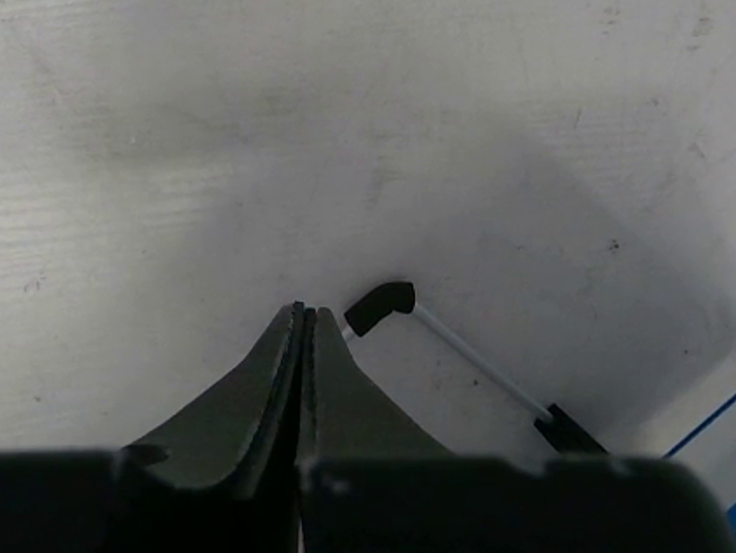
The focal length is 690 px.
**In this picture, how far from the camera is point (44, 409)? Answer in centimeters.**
Around 22.8 cm.

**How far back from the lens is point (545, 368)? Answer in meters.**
Around 0.283 m.

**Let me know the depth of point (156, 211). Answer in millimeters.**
Around 209 mm.

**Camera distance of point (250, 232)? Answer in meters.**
Around 0.221 m.

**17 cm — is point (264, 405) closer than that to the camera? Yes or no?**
Yes.

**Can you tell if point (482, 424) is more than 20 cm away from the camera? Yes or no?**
Yes.

